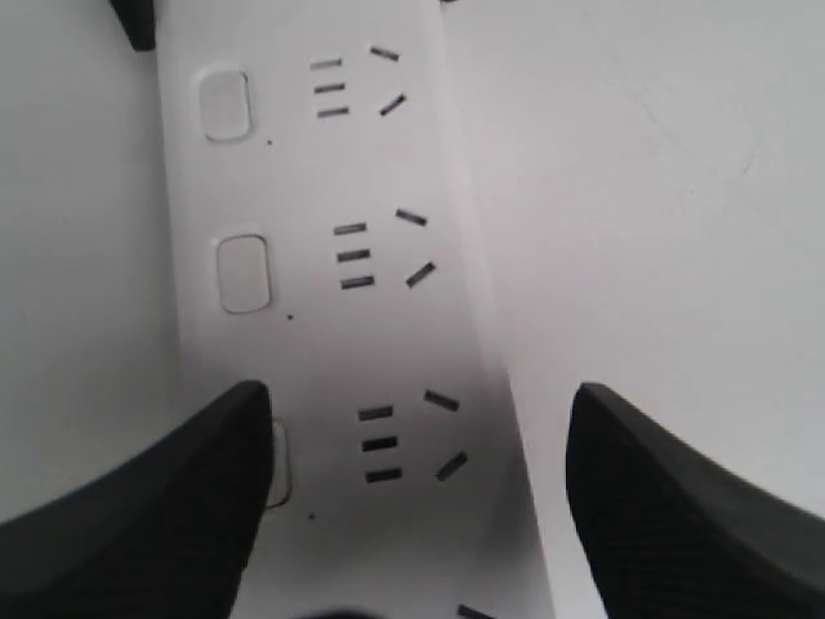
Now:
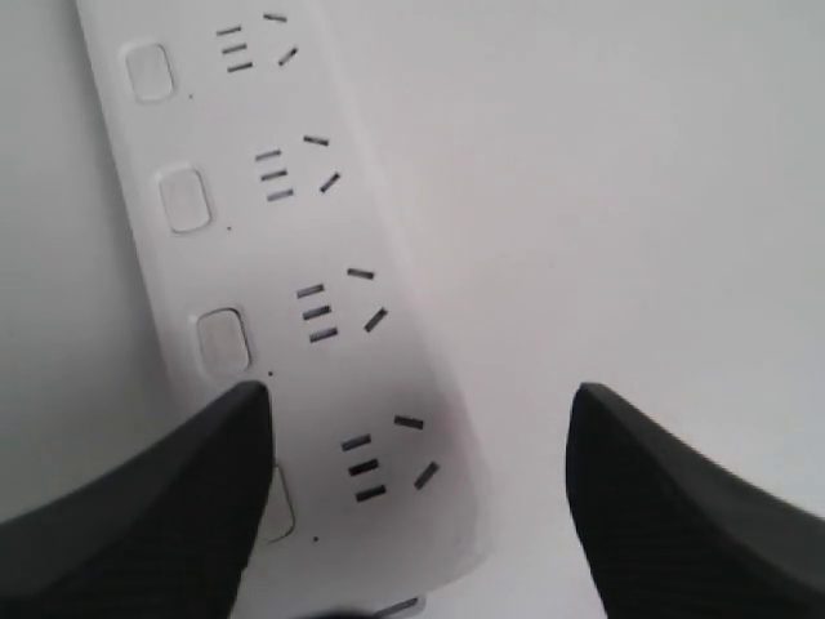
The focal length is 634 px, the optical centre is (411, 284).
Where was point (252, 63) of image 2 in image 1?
[372, 283]
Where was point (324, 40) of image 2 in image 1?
[467, 259]
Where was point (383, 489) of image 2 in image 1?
moved
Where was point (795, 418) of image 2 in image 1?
out of view
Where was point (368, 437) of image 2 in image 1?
moved
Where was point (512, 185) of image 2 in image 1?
hidden
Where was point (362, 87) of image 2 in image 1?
[502, 289]
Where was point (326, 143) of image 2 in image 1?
[453, 410]
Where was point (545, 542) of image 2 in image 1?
out of view
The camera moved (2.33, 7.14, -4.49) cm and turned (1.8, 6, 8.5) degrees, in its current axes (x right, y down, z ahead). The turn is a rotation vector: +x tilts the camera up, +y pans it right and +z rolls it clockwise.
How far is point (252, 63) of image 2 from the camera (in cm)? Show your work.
In image 1: (372, 283)
Lens distortion: small
Without the rotation = (372, 283) rotated by (-1.8, -6, -8.5) degrees = (307, 314)
Parallax in y = 314 − 63 = 251 px
Pixels from centre = 314 − 284 = 30 px
Depth = (focal length × move down − pixels from centre × move ahead) / parallax = (634 × 7.14 − 30 × (-4.49)) / 251 = (4526.76 − (-134.7)) / 251 = 4661.46 / 251 = 18.6 cm
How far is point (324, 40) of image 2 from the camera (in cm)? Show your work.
In image 1: (467, 259)
Lens distortion: small
Without the rotation = (467, 259) rotated by (-1.8, -6, -8.5) degrees = (398, 276)
Parallax in y = 276 − 40 = 236 px
Pixels from centre = 276 − 284 = -8 px
Depth = (focal length × move down − pixels from centre × move ahead) / parallax = (634 × 7.14 − (-8) × (-4.49)) / 236 = (4526.76 − 35.92) / 236 = 4490.84 / 236 = 19.0 cm
